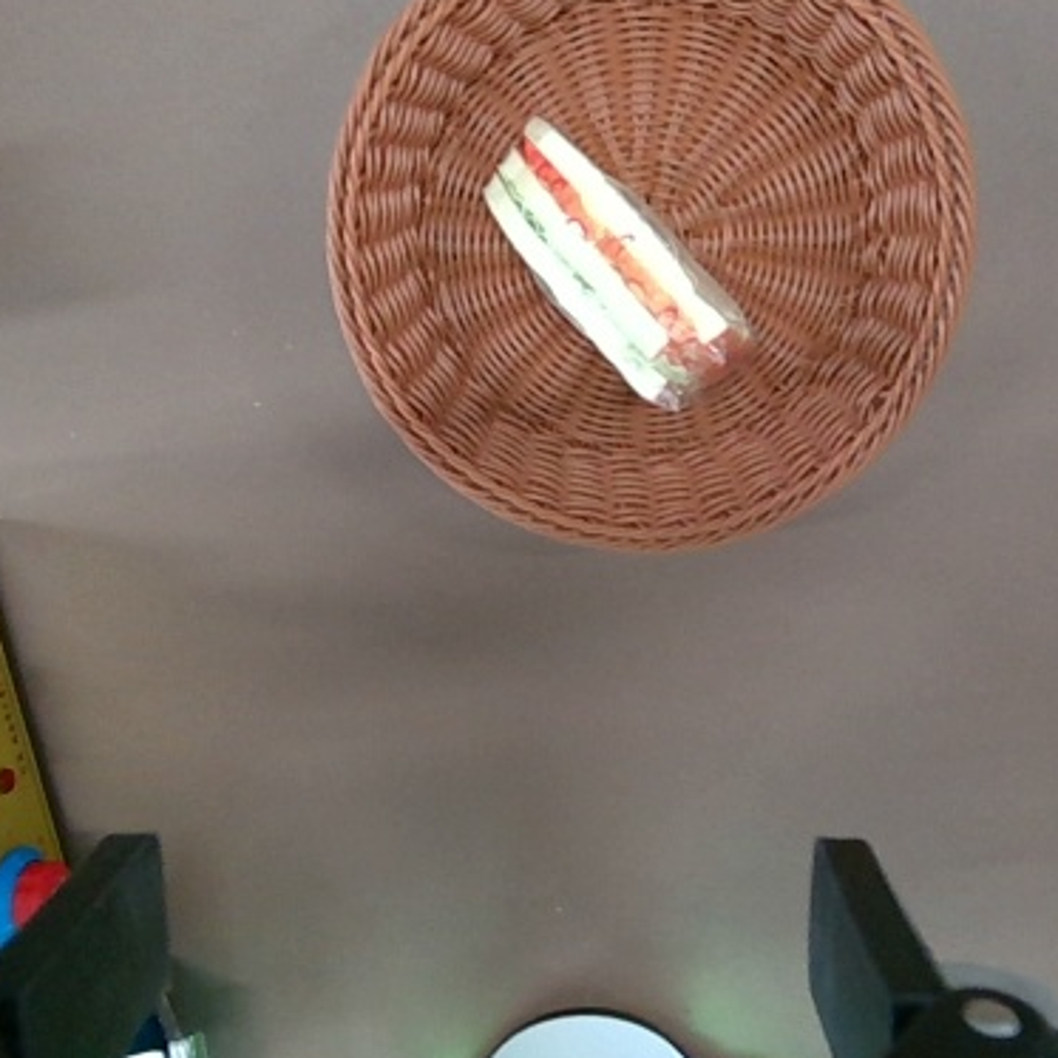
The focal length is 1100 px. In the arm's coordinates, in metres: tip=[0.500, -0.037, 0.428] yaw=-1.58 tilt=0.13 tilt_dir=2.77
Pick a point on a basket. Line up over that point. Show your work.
Basket: at (429, 347)
Where the gripper would land: (586, 373)
Offset right in the image: about -0.078 m
Offset up in the image: about 0.015 m
Image right, in the arm's axes = (cos(yaw), sin(yaw)) = (cos(-1.58), sin(-1.58)) = (-0.009, -1.000)
Image up, in the arm's axes = (-sin(yaw), cos(yaw)) = (1.000, -0.009)
Move = offset right * image right + offset up * image up = -0.078 * (-0.009, -1.000) + 0.015 * (1.000, -0.009) = (0.016, 0.078) m
Goal = tip + move = (0.500, -0.037) + (0.016, 0.078) = (0.516, 0.041) m
Length of the move = sqrt(0.016^2 + 0.078^2) = 0.080 m
Lined up before moving (within 0.02 m)? 0.080 >= 0.02, so no
